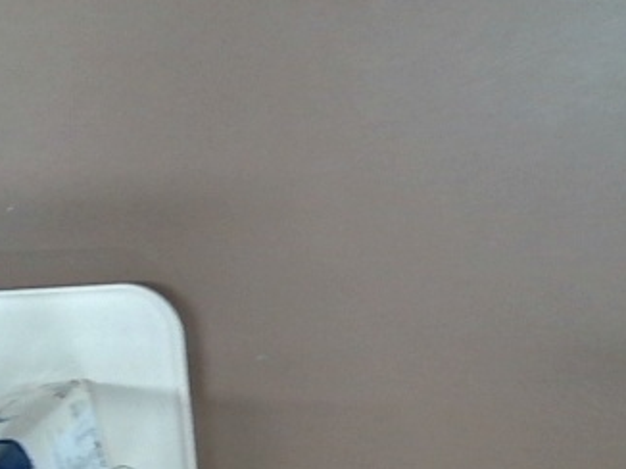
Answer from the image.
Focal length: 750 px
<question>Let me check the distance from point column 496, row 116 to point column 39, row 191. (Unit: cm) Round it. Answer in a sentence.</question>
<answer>Point column 496, row 116 and point column 39, row 191 are 26 centimetres apart.</answer>
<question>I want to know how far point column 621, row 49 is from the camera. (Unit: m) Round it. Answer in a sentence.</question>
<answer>Relative to the camera, point column 621, row 49 sits at a depth of 0.42 metres.</answer>
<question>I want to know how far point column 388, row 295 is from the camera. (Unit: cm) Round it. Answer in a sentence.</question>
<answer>In this image, the depth of point column 388, row 295 is roughly 44 centimetres.</answer>
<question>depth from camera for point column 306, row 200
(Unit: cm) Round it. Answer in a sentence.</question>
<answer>Measured from the camera, point column 306, row 200 is 43 centimetres away.</answer>
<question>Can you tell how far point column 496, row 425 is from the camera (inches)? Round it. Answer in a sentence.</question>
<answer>Relative to the camera, point column 496, row 425 sits at a depth of 18 inches.</answer>
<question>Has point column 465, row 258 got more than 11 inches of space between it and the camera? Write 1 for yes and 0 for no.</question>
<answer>1</answer>
